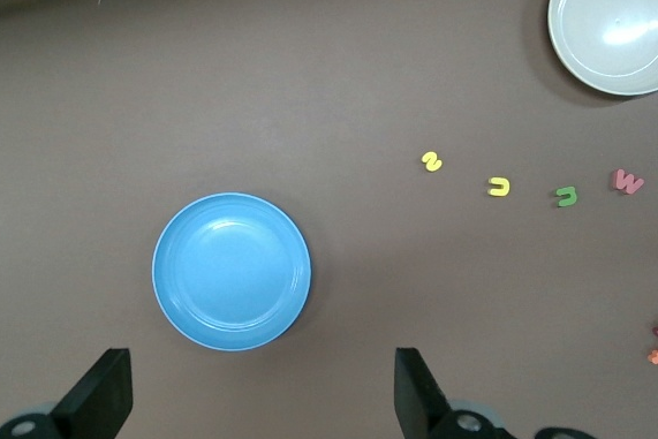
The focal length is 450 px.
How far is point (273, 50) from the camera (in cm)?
57.8
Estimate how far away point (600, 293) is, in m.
0.570
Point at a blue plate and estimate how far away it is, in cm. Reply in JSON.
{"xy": [232, 257], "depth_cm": 57.1}
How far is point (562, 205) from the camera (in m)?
0.569
